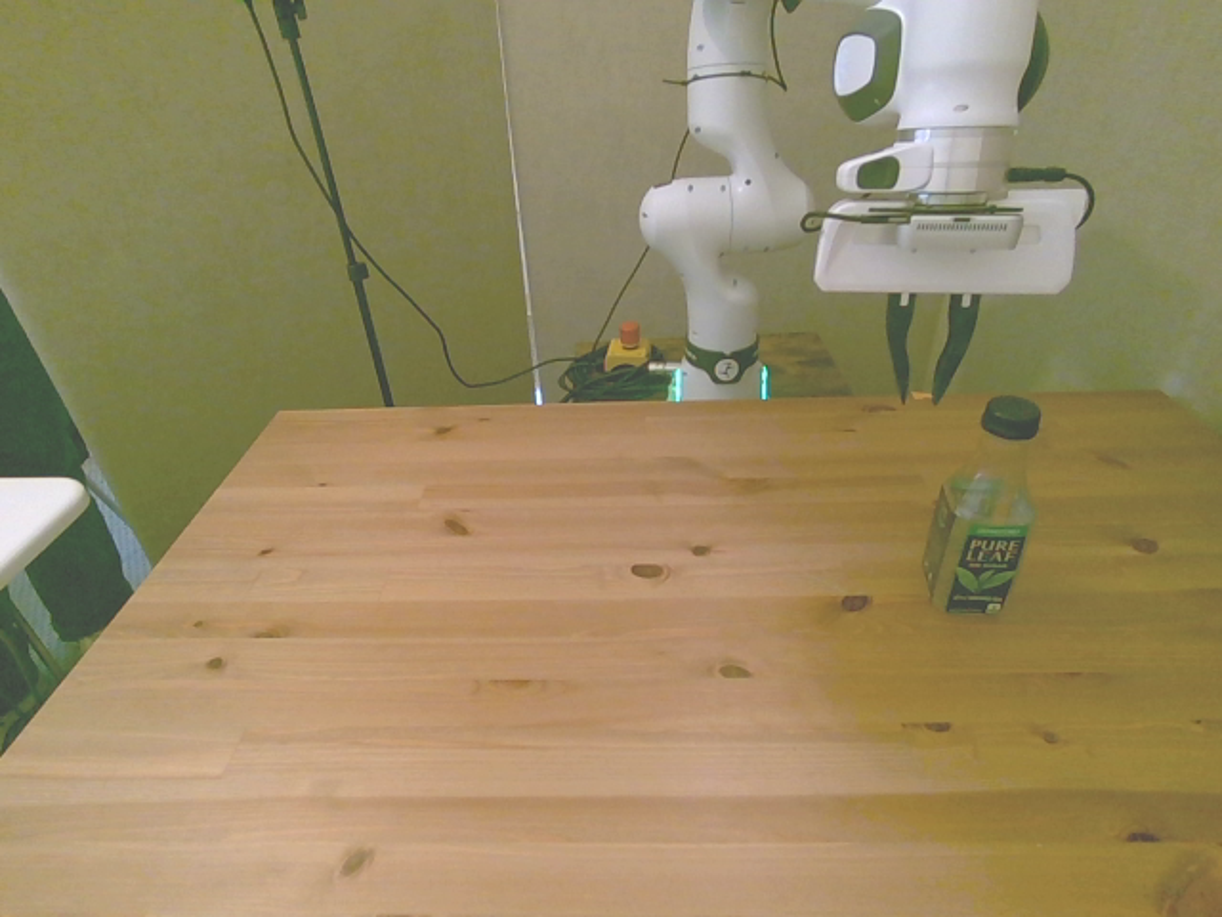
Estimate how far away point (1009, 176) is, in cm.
57.6
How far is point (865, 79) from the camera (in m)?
0.607
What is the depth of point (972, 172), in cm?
56.1
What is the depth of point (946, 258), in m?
0.609
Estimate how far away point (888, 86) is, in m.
0.594
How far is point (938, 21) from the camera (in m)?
0.540
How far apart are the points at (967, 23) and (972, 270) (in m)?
0.177
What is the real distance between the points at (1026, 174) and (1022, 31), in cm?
10.3
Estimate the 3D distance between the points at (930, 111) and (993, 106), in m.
0.042
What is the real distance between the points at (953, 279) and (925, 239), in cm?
4.0
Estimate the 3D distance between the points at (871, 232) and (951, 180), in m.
0.070
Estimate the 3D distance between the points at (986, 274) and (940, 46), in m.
0.173
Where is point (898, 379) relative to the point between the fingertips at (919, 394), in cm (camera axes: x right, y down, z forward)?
-2.3, -1.2, -1.2
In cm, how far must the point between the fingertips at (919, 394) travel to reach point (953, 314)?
7.6
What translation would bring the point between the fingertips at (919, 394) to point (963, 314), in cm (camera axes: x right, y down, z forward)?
1.9, -6.3, -4.2
